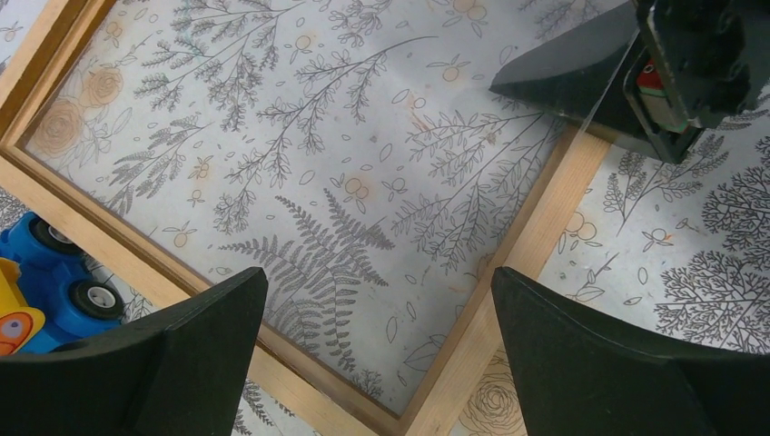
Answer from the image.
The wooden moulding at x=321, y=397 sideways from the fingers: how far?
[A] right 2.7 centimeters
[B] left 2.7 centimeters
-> [B] left 2.7 centimeters
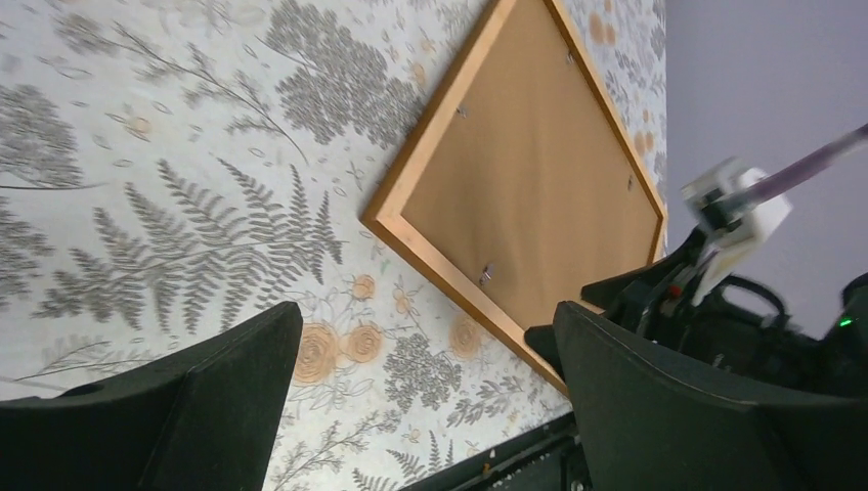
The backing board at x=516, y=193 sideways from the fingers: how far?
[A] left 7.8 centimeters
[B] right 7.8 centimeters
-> [B] right 7.8 centimeters
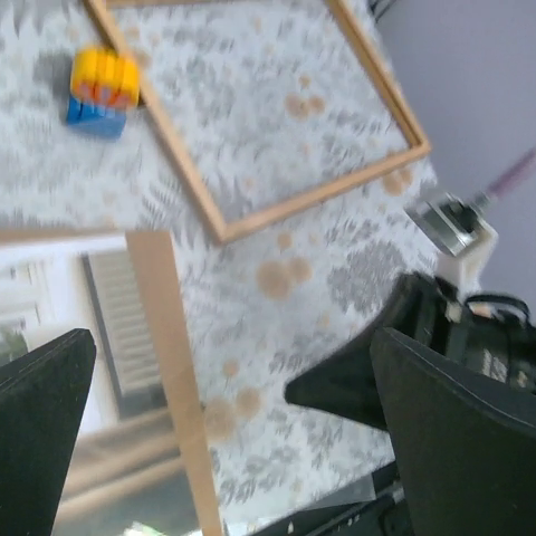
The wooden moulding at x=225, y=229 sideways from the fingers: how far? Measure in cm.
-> Left 1.7 centimeters
